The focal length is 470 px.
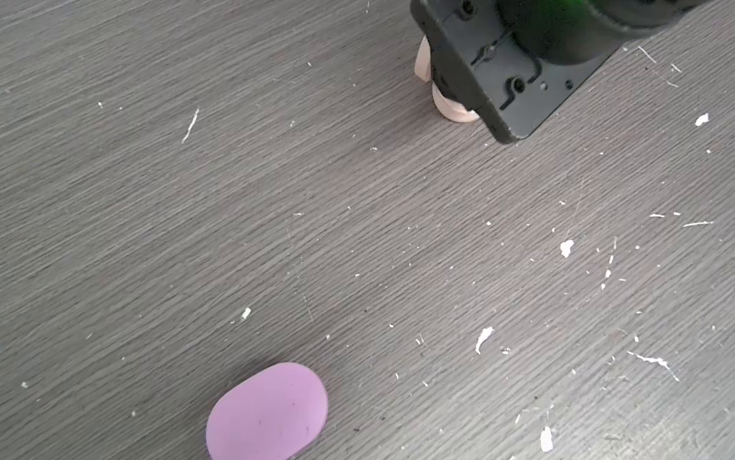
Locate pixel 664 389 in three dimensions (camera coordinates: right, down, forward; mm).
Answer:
(170, 86, 255)

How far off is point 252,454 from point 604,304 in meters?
0.210

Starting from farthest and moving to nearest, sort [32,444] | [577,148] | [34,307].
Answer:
1. [577,148]
2. [34,307]
3. [32,444]

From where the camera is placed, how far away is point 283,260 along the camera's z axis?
27.5 cm

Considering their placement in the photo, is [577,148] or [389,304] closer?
[389,304]

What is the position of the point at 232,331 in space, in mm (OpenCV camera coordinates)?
(-74, 53, 261)

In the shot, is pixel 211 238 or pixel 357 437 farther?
pixel 211 238

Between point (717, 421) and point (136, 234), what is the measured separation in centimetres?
34.6

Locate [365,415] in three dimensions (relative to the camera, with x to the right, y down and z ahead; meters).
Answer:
(0.000, 0.094, 0.248)

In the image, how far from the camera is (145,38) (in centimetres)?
32.2

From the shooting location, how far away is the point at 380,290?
27.0 centimetres

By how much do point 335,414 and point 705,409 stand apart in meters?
0.209

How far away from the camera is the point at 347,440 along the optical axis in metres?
0.243

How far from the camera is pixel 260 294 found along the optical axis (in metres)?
0.268

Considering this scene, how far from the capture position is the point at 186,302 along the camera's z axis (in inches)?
10.46

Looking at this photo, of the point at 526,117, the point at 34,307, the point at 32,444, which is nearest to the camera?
the point at 526,117

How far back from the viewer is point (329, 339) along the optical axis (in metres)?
0.261

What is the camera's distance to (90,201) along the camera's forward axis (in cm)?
28.4

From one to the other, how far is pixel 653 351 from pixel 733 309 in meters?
0.060

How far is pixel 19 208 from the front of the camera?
0.925ft

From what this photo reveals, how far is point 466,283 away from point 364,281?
60mm

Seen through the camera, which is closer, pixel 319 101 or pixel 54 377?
pixel 54 377

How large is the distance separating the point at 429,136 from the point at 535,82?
0.125 m
